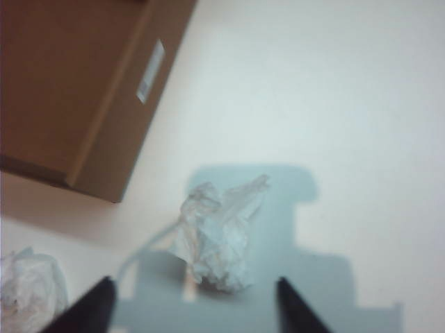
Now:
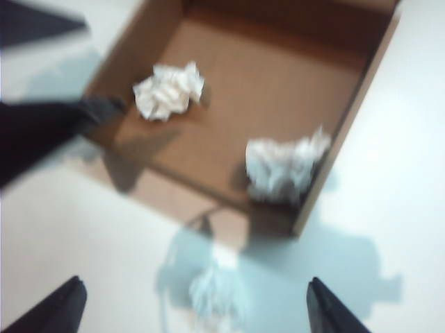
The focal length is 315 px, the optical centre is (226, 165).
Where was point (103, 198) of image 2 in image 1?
out of view
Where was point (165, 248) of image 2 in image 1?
out of view
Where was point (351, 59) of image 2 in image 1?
out of view
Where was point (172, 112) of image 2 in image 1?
out of view
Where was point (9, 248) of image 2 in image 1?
out of view
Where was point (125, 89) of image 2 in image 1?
out of view
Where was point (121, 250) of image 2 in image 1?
out of view
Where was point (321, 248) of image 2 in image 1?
[149, 209]
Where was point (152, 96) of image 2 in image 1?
out of view
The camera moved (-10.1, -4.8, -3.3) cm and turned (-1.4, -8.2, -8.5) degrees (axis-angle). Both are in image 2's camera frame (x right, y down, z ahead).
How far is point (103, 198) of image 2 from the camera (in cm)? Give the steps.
In image 1: out of view, so can't triangulate
Estimated depth ~ 30.2 cm
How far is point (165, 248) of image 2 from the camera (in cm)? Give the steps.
In image 1: out of view, so can't triangulate
Estimated depth ~ 27.9 cm
